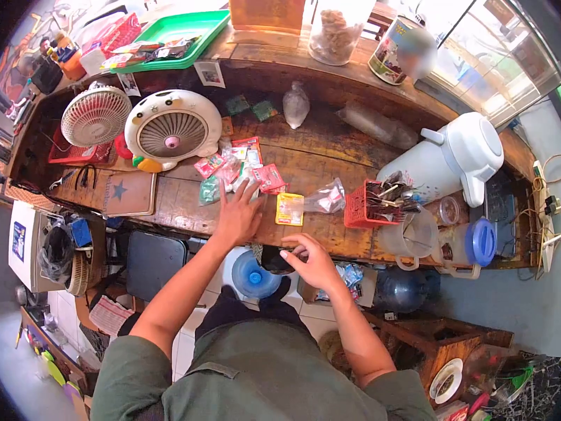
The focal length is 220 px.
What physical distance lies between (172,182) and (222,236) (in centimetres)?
29.6

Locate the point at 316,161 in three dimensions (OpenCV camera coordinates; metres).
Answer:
(0.107, -0.150, 0.636)

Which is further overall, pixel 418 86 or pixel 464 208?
pixel 464 208

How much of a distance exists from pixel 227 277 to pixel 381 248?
1.140 metres

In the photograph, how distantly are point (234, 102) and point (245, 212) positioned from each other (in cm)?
42.1

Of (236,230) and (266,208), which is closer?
(236,230)

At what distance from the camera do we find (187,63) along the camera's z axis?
31.2 centimetres

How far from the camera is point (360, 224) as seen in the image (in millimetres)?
624

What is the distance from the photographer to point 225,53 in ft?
1.103

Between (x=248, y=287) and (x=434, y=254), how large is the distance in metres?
0.953

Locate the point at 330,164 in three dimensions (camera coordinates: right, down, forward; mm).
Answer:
(153, -141, 638)

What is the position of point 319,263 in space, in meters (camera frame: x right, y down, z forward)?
(0.078, 0.106, 0.420)

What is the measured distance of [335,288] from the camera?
398mm

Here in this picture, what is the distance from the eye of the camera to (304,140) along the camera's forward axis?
2.125ft

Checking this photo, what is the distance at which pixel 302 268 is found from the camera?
1.402 feet

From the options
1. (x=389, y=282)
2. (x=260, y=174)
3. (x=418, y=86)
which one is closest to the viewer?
(x=418, y=86)

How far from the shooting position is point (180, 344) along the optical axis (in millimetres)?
1314

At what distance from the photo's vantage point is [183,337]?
4.301 ft

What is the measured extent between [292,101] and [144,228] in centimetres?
103.0

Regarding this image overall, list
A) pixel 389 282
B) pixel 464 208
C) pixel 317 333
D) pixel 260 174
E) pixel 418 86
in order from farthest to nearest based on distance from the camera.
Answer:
1. pixel 317 333
2. pixel 389 282
3. pixel 464 208
4. pixel 260 174
5. pixel 418 86

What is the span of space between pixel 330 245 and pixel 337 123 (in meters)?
0.402

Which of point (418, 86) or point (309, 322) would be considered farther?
point (309, 322)

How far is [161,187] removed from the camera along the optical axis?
23.49 inches
